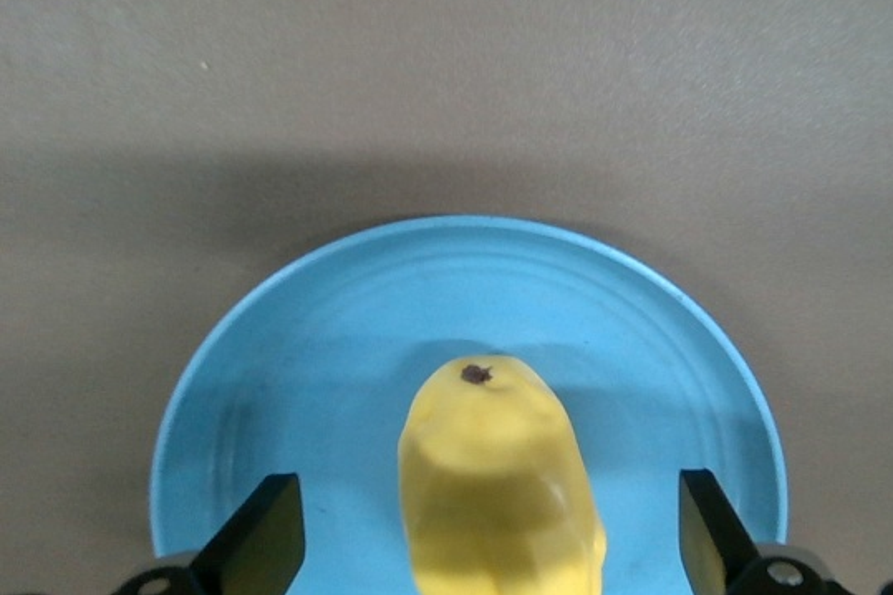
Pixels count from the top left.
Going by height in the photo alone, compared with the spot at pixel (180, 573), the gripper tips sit higher.
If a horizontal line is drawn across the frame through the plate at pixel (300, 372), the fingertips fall below it.
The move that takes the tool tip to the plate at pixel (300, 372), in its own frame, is 6.2 cm left, 1.9 cm up and 3.9 cm forward.
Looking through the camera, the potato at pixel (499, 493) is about 15.1 cm away.
